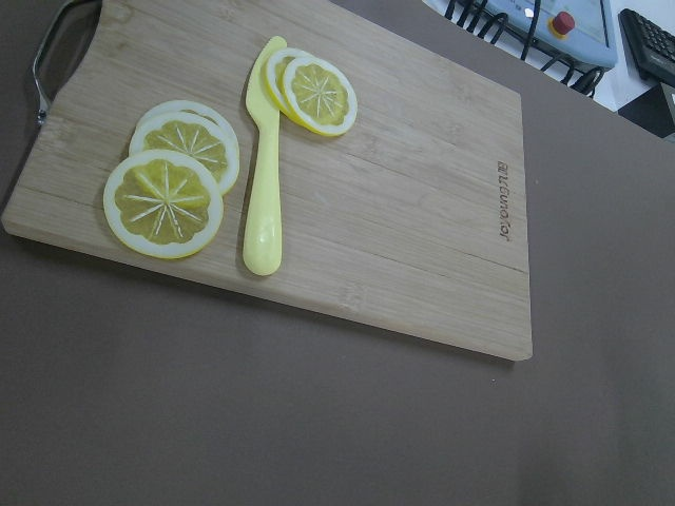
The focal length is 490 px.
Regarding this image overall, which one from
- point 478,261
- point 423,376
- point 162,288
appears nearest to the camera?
point 162,288

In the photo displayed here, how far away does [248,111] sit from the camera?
1.009ft

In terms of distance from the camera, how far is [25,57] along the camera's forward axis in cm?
27.6

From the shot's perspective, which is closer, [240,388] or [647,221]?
[240,388]

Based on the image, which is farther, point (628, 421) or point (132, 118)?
point (628, 421)

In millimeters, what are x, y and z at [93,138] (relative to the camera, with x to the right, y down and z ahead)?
(-130, -62, 261)

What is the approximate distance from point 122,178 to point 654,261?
18.53 inches

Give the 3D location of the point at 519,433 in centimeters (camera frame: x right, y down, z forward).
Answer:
(12.5, 12.3, 33.8)

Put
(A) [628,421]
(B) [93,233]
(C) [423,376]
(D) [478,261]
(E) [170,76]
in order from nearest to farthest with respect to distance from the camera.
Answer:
1. (B) [93,233]
2. (E) [170,76]
3. (C) [423,376]
4. (D) [478,261]
5. (A) [628,421]

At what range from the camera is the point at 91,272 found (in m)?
0.26

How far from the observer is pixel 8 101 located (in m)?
0.26

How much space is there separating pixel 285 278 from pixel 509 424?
18.9 centimetres

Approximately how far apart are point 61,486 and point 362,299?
17.9cm

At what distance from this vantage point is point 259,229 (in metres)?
0.28

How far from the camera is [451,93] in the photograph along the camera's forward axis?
0.40m

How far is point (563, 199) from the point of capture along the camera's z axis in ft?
1.45

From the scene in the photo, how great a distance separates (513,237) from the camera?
1.227 feet

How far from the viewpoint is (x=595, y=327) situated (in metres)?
0.41

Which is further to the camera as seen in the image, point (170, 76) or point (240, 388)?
point (170, 76)

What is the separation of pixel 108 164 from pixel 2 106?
67 mm

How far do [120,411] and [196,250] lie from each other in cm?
8.8

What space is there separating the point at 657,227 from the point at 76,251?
0.52 m

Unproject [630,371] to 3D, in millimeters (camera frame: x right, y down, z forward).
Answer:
(243, 96, 407)
